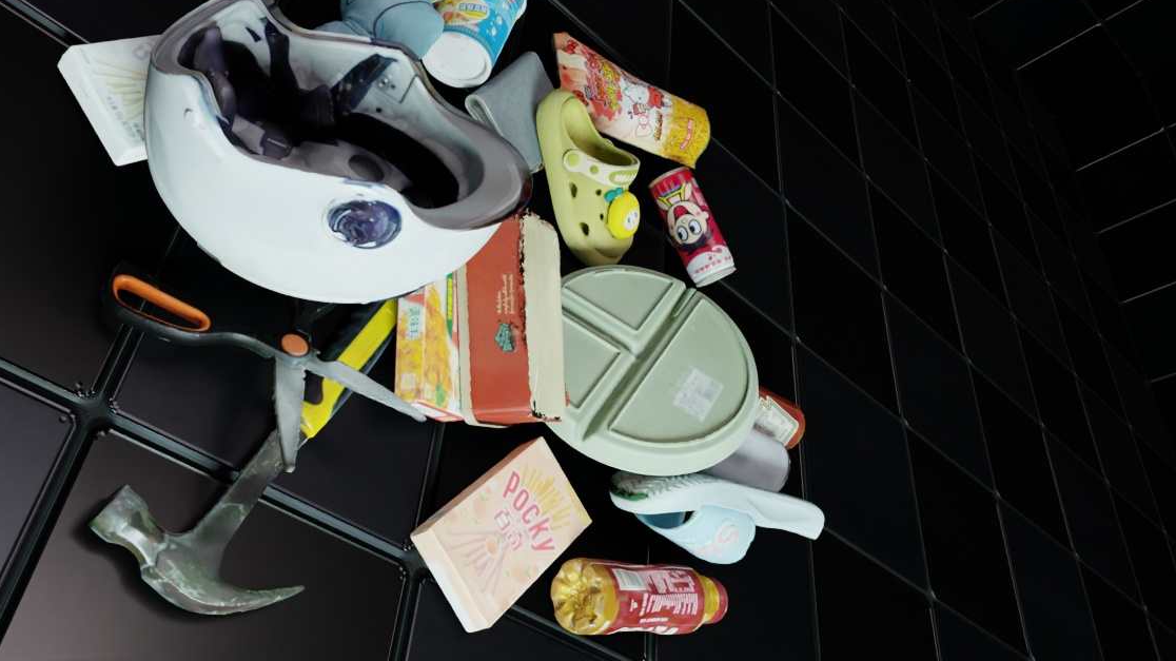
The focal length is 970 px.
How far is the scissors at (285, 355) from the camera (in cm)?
66.0
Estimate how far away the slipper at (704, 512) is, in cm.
88.3
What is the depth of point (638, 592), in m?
0.78
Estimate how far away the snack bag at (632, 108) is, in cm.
114.8
